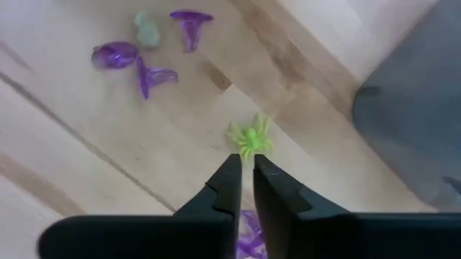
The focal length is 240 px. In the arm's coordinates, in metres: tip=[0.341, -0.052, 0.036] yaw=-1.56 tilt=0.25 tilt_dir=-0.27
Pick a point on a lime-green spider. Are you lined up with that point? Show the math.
Lime-green spider: at (250, 137)
Spot straight below the gripper: (241, 148)
Offset right in the picture ~ 0.006 m
Offset up in the picture ~ 0.008 m
Picture right, in the arm's axes = (cos(yaw), sin(yaw)) = (cos(-1.56), sin(-1.56)) = (0.011, -1.000)
Picture up, in the arm's axes = (-sin(yaw), cos(yaw)) = (1.000, 0.011)
Move = offset right * picture right + offset up * picture up = 0.006 * (0.011, -1.000) + 0.008 * (1.000, 0.011) = (0.008, -0.006) m
Goal = tip + move = (0.341, -0.052) + (0.008, -0.006) = (0.349, -0.058) m
Distance to move = sqrt(0.008**2 + (-0.006)**2) = 0.010 m
Lined up (within 0.02 m)? 0.010 < 0.02, so yes
